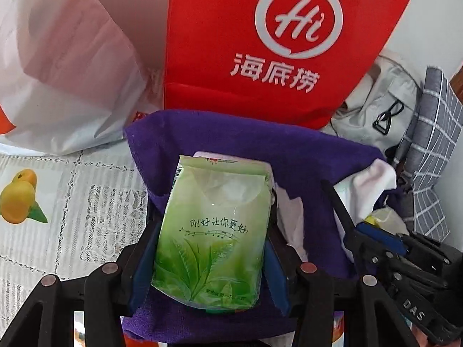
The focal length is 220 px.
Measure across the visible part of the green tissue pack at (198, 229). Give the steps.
Actual size ≈ 4.9 cm
Endpoints: (162, 225), (264, 239)
Size in pixels = √((264 − 162)² + (239 − 225)²) = 103 px
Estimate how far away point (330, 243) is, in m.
0.215
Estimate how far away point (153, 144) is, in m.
0.190
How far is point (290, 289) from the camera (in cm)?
6.7
